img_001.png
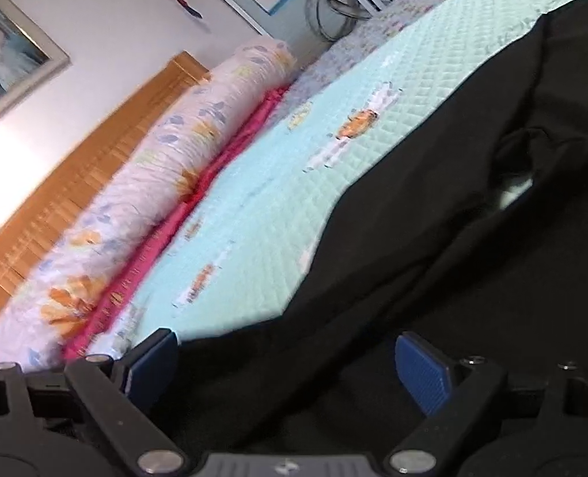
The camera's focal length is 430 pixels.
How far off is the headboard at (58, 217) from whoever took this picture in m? Around 1.44 meters
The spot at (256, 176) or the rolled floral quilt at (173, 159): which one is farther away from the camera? The rolled floral quilt at (173, 159)
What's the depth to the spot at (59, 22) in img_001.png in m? Around 1.75 meters
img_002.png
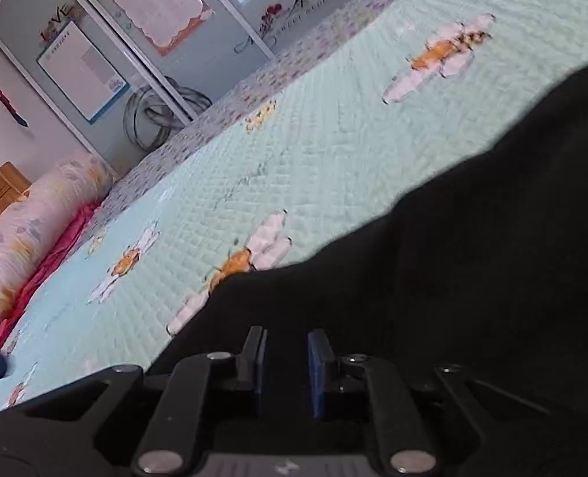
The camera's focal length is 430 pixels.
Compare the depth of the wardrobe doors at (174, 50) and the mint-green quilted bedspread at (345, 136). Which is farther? The wardrobe doors
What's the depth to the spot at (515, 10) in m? Around 0.39 meters
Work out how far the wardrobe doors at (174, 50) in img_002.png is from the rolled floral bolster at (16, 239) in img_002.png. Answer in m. Around 1.49 meters
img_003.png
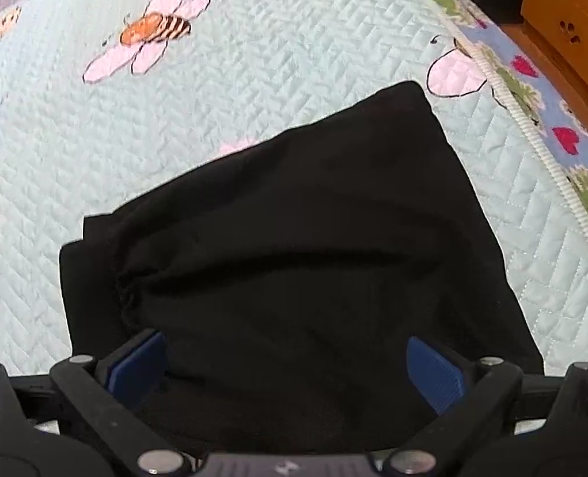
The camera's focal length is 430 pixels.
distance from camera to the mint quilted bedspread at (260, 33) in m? Around 0.41 meters
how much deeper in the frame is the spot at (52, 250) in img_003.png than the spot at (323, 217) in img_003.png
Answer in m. Around 0.07 meters
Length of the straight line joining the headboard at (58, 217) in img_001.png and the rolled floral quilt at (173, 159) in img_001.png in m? Around 0.54 meters
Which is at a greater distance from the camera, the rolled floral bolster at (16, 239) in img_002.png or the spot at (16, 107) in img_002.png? The spot at (16, 107) in img_002.png
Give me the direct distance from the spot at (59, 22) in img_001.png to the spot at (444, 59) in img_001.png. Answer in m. Around 2.05 meters
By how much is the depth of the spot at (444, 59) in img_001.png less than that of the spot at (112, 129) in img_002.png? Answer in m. 2.06 meters
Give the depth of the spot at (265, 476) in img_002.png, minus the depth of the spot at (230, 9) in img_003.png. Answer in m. -0.38 meters
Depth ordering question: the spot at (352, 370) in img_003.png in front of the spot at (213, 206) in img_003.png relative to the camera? Yes
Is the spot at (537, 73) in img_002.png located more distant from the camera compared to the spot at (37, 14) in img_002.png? No
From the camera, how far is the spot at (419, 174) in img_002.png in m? Around 0.30 meters
